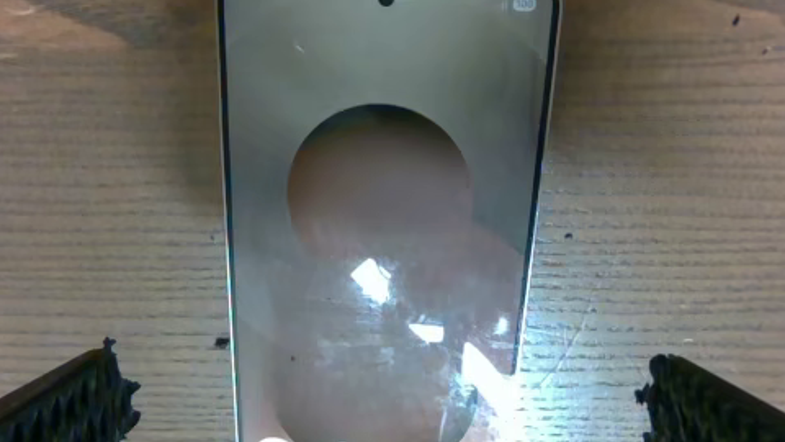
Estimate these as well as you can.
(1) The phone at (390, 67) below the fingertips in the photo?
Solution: No
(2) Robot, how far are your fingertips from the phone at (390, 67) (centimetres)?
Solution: Approximately 6.8 cm
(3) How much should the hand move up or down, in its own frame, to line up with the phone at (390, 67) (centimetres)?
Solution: 4.5 cm up
